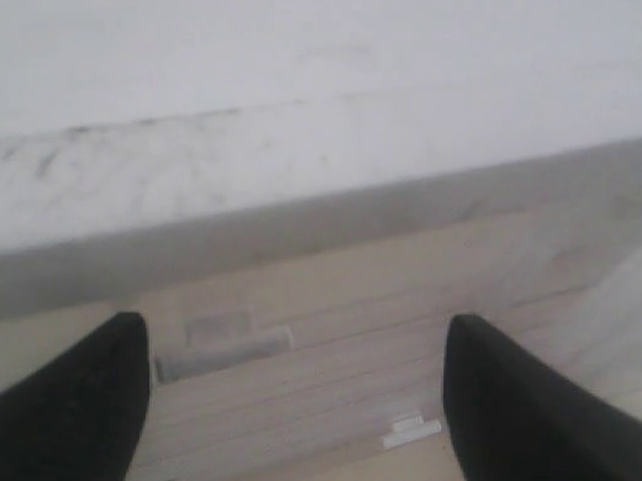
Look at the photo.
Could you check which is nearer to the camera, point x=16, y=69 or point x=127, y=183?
Point x=127, y=183.
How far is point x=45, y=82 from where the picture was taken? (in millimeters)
103mm.
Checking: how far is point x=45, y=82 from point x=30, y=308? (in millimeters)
40mm.
